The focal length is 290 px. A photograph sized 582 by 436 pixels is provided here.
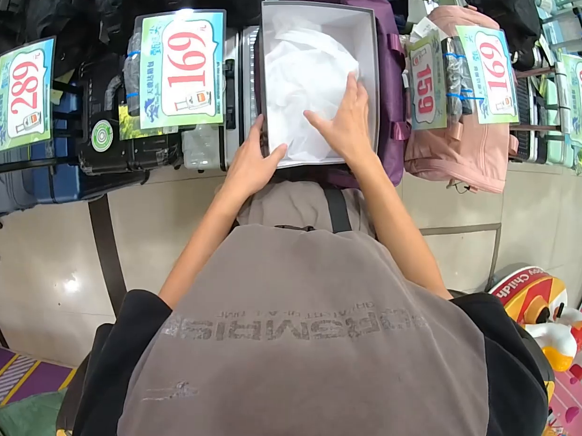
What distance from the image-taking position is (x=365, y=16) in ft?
1.524

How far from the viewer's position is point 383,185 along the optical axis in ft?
1.401

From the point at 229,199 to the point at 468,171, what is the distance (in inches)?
20.84

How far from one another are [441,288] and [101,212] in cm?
174.8

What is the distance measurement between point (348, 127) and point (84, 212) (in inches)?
66.65

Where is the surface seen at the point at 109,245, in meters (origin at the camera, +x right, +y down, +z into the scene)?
(-1.108, 0.160, 1.527)

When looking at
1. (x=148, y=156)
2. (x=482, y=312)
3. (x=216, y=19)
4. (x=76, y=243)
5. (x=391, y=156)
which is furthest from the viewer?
(x=76, y=243)

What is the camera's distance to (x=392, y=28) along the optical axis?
0.508 meters

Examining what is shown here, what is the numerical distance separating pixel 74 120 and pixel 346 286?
0.972 metres

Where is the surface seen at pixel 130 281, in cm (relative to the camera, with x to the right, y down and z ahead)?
(-100.1, 39.6, 158.4)

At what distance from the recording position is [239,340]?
21.2 cm

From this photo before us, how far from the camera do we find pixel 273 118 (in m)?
0.536

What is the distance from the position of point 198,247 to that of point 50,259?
2065 millimetres

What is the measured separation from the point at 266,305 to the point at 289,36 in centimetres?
48.1

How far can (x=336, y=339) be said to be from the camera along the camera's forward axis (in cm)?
21.6

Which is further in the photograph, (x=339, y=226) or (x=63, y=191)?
(x=63, y=191)

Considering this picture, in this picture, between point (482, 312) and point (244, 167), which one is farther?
point (244, 167)

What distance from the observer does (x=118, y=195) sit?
4.767 feet

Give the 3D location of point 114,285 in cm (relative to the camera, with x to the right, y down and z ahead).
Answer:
(-113.6, 43.0, 158.9)

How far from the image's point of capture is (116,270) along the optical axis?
1556 mm

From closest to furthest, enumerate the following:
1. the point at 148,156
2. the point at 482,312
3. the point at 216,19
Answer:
the point at 482,312 → the point at 216,19 → the point at 148,156

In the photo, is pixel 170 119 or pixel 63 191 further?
pixel 63 191

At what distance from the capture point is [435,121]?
51.4 centimetres
